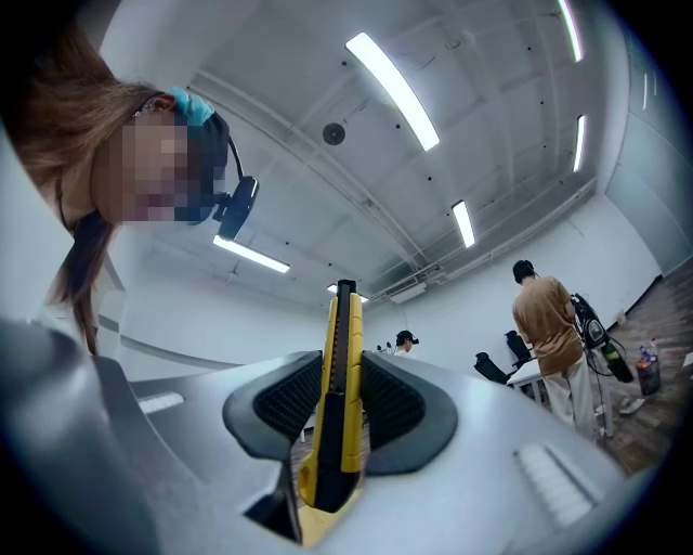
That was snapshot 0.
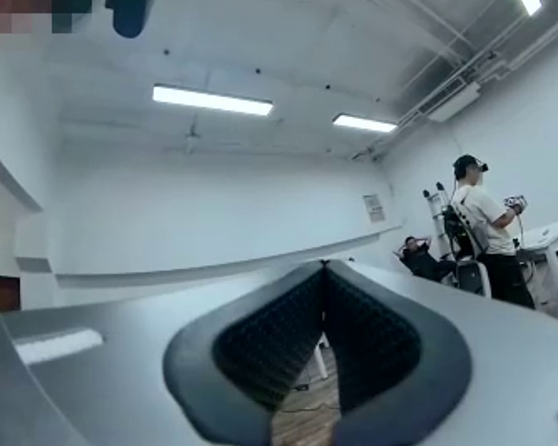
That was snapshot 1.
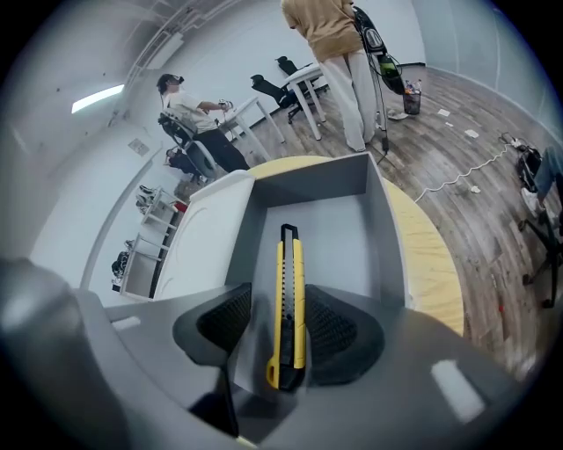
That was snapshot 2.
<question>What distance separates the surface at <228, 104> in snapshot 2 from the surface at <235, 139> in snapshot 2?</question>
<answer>2.26 m</answer>
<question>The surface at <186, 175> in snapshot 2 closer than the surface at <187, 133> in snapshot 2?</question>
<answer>nope</answer>
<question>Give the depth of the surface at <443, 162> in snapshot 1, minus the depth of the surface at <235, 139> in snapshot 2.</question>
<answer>0.51 m</answer>
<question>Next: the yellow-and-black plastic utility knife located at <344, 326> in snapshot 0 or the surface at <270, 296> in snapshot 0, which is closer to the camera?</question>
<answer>the yellow-and-black plastic utility knife located at <344, 326> in snapshot 0</answer>
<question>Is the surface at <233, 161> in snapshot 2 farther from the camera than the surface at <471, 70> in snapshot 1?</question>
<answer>nope</answer>
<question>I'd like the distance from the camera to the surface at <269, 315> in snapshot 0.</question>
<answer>3.16 m</answer>
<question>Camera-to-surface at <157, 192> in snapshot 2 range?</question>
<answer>2.15 m</answer>
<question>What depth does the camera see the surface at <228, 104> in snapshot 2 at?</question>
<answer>1.05 m</answer>
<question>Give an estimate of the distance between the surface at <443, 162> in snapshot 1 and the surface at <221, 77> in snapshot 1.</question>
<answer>3.62 m</answer>
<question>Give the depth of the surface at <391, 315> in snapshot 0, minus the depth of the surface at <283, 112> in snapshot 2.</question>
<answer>1.77 m</answer>
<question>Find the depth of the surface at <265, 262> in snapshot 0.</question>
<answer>2.25 m</answer>
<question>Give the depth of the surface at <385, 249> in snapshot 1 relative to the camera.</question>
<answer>4.26 m</answer>
